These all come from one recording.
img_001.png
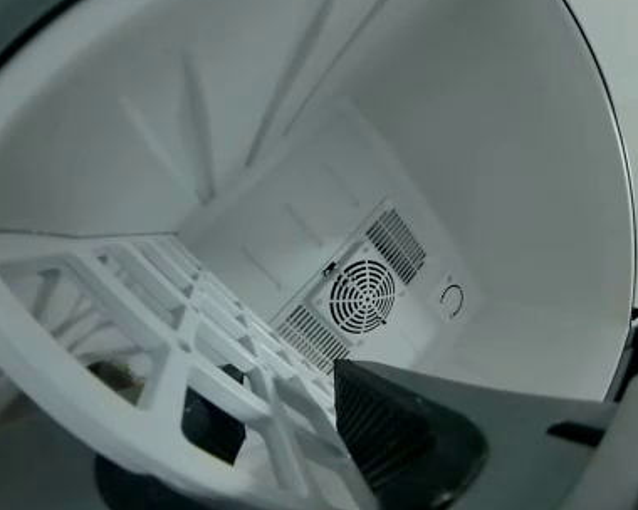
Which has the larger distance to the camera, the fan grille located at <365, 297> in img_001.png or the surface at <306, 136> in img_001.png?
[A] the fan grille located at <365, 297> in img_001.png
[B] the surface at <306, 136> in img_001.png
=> [A]
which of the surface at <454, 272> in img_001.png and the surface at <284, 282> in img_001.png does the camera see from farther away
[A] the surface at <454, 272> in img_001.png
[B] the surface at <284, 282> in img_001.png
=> [A]
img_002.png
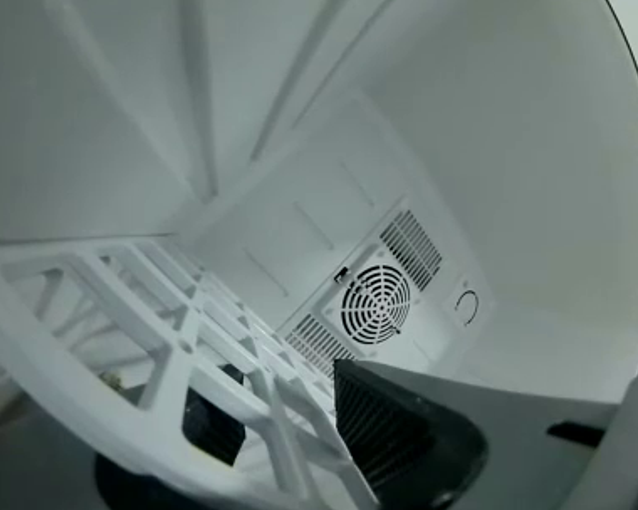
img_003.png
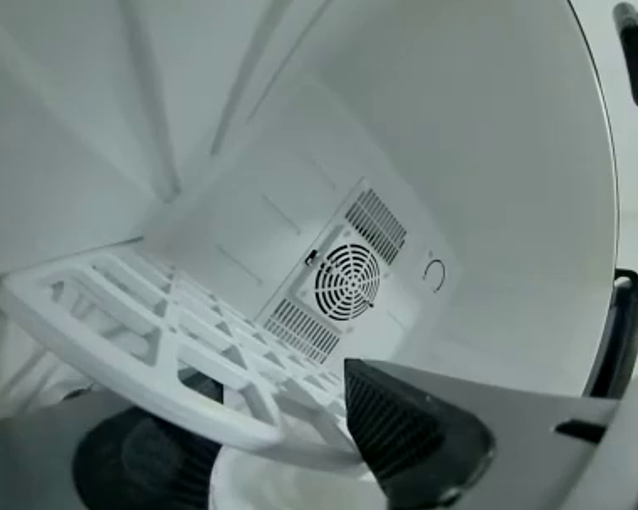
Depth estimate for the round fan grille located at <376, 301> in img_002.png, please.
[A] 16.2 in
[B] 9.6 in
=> [B]
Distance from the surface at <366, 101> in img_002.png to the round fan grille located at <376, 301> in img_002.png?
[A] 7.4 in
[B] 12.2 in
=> [A]
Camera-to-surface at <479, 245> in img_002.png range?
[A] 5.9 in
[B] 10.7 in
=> [B]
